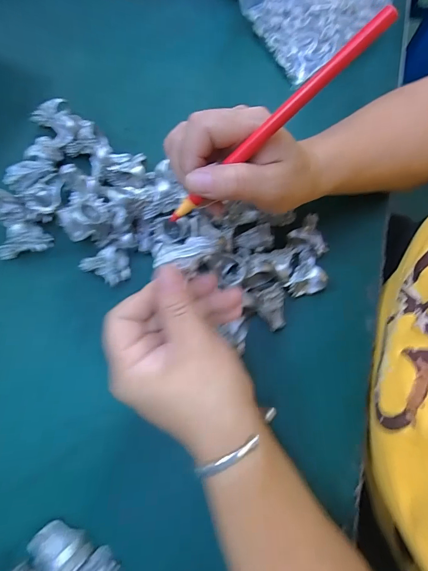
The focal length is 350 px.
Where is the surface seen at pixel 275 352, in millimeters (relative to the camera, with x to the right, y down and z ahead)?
(54, 50, 306)

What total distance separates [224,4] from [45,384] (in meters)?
0.474

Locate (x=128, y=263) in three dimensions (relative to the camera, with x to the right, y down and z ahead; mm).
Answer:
(-74, -26, 326)

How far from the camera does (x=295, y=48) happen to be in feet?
1.125

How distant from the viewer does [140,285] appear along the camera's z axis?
13.01 inches

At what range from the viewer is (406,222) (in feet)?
1.429

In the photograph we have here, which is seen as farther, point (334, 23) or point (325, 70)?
point (334, 23)

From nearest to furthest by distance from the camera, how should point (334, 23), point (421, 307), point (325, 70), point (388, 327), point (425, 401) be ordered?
point (325, 70)
point (425, 401)
point (421, 307)
point (388, 327)
point (334, 23)

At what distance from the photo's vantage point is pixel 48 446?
321mm

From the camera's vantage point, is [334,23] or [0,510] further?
[334,23]

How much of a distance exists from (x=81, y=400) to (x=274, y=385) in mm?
160

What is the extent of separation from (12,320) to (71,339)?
5.5 cm

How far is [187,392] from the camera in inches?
8.28

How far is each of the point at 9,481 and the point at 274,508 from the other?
20.4 cm

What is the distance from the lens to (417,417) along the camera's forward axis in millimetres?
204

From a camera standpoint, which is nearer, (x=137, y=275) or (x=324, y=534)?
(x=324, y=534)

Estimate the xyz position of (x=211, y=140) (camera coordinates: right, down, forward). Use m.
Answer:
(0.000, -0.087, 0.195)

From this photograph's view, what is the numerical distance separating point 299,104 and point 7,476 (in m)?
0.340

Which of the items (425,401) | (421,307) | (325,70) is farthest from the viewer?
(421,307)

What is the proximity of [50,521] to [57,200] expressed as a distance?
0.803ft

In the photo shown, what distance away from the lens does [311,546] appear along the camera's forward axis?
0.228 metres

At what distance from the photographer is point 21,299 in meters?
0.334

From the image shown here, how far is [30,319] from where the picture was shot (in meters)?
0.335
